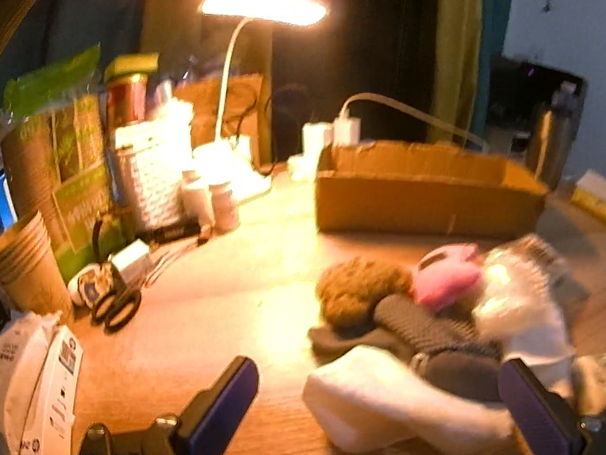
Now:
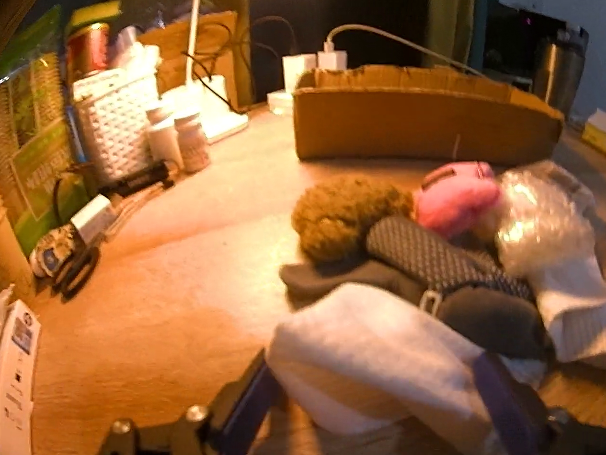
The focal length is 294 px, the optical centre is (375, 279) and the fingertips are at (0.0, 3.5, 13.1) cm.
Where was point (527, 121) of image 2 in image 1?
[513, 200]
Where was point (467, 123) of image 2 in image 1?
[462, 204]
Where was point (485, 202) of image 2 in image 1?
[467, 283]
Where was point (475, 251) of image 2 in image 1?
[457, 322]
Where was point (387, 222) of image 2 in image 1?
[390, 300]
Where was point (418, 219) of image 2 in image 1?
[414, 296]
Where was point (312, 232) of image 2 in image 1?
[333, 304]
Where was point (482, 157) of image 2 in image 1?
[475, 233]
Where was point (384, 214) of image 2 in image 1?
[389, 292]
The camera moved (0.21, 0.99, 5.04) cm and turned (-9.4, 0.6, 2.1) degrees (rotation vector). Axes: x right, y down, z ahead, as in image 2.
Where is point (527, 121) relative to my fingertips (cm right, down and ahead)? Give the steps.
In image 1: (513, 200)
Lens distortion: too large to triangulate
Depth by eye ~ 21.4 cm
Right of the camera ~ 13.8 cm
Down from the camera ~ -14.4 cm
Offset = (right, down, depth) - fingertips = (13.8, -14.4, 21.4) - (0.0, 3.5, 13.1) = (13.8, -17.9, 8.3) cm
Would the fingertips close on that exact spot? no
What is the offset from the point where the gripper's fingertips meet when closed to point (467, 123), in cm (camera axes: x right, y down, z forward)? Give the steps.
In image 1: (462, 204)
Lens distortion: too large to triangulate
Depth by eye ~ 21.9 cm
Right of the camera ~ 7.9 cm
Down from the camera ~ -13.4 cm
Offset = (right, down, depth) - fingertips = (7.9, -13.4, 21.9) - (0.0, 3.5, 13.1) = (7.9, -16.9, 8.8) cm
Would the fingertips close on that exact spot? no
